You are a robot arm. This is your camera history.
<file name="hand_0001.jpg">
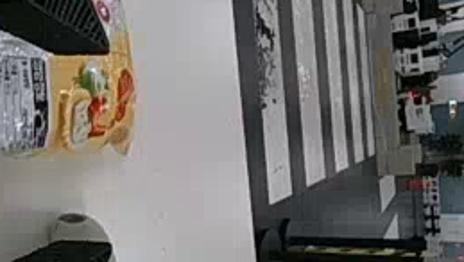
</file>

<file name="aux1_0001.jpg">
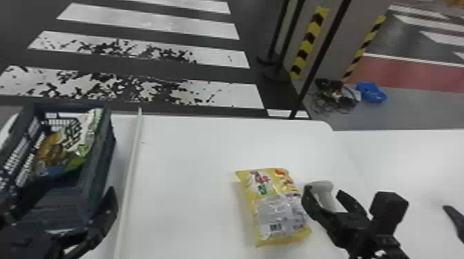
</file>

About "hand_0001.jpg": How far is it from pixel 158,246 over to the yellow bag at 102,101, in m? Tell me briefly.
They're about 0.20 m apart.
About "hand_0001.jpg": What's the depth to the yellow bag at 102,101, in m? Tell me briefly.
Looks like 0.29 m.
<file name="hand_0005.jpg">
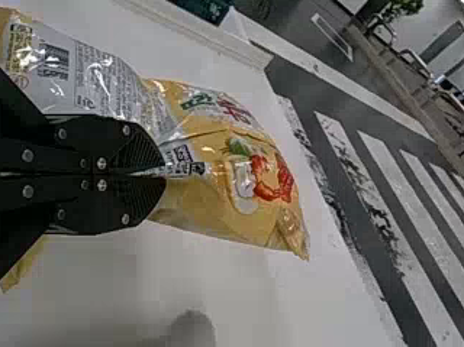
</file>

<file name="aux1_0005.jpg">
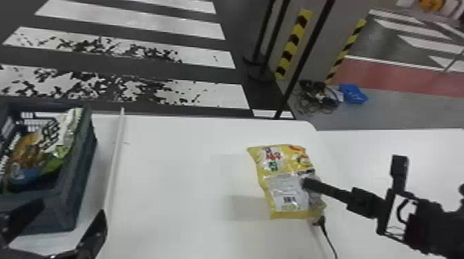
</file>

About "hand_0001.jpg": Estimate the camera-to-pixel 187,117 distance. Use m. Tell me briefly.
About 0.49 m from the camera.
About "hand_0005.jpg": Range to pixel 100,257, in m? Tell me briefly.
The camera is 0.29 m from pixel 100,257.
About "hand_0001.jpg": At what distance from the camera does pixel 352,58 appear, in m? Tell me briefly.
5.01 m from the camera.
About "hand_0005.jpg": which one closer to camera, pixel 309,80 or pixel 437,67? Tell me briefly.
Pixel 309,80 is closer.
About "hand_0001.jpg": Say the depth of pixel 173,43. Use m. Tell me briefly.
I'd estimate 0.47 m.
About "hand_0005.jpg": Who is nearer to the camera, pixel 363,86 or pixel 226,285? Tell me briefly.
Pixel 226,285 is nearer the lens.
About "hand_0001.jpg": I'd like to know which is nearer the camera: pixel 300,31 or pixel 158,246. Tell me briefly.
Pixel 158,246 is closer.
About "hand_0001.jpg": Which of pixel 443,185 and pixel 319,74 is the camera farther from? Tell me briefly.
pixel 443,185
